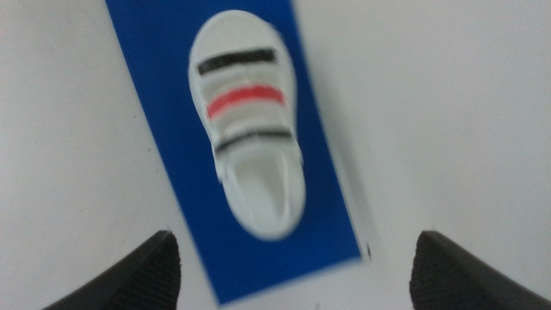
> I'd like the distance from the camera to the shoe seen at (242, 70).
It's 18.6cm away.
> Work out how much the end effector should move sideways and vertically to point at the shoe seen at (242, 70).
Adjust 2.2cm left and 4.6cm up.
